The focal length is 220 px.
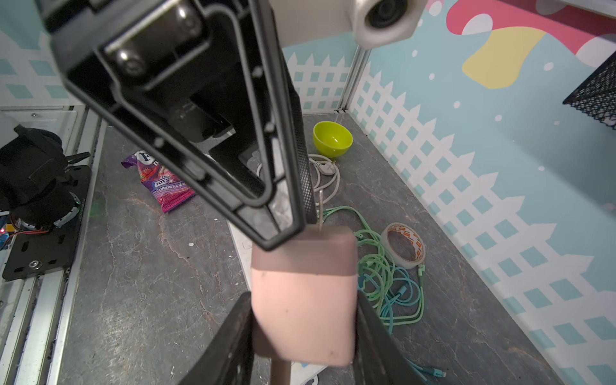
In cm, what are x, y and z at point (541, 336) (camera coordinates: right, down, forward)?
(48.2, 28.4, 43.6)

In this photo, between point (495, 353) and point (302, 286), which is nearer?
point (302, 286)

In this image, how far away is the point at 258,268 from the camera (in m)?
0.088

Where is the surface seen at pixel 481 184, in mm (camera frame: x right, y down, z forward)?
(404, -4, 487)

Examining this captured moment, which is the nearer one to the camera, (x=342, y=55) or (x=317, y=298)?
(x=317, y=298)

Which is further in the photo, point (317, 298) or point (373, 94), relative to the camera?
point (373, 94)

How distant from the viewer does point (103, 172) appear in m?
0.434

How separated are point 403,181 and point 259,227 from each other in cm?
62.8

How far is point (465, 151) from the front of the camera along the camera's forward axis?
0.505 m

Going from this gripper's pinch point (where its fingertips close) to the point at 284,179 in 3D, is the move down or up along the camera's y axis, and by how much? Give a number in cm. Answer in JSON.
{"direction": "up", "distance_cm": 5.3}

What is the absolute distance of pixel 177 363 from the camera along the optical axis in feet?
0.944

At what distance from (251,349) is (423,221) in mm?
561

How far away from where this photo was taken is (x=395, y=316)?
1.259 ft

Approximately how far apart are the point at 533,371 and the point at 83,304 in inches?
28.89

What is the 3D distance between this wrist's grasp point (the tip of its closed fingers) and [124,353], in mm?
336

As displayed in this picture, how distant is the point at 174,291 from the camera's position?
335 millimetres

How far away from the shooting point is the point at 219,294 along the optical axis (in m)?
0.348

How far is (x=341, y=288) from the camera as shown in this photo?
8.7 centimetres

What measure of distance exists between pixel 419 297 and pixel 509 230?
0.247m

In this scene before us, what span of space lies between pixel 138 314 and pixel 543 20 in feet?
2.569

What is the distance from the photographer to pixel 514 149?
42.6 cm

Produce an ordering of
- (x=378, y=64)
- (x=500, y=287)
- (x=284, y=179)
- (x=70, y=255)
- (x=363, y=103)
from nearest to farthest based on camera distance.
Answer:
(x=284, y=179)
(x=70, y=255)
(x=500, y=287)
(x=378, y=64)
(x=363, y=103)

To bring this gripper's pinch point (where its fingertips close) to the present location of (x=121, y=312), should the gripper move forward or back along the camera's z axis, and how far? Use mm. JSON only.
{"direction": "forward", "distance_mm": 211}

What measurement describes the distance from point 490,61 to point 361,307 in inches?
22.82

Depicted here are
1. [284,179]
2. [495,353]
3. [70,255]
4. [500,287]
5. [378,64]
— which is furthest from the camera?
[378,64]

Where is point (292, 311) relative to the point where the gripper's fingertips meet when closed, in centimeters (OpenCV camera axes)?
(-0.5, -0.4, -0.9)

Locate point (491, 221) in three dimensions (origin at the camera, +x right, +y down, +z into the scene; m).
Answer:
(0.422, 0.073, 0.482)
